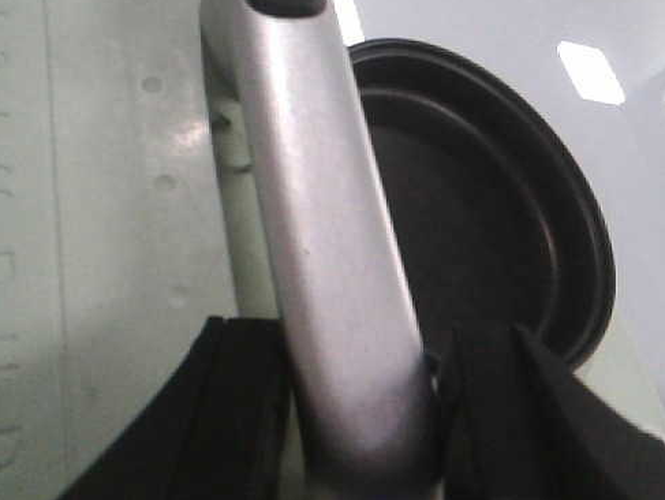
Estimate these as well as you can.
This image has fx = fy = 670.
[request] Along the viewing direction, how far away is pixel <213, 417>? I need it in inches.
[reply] It's 3.5 in away.
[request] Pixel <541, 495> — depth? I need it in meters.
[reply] About 0.083 m.
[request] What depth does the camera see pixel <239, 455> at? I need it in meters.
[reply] It's 0.084 m away.
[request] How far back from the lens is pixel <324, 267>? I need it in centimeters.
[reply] Maybe 11.0 cm.
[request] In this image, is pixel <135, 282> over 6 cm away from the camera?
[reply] yes
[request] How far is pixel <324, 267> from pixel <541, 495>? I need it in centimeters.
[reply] Best guess: 4.7 cm.
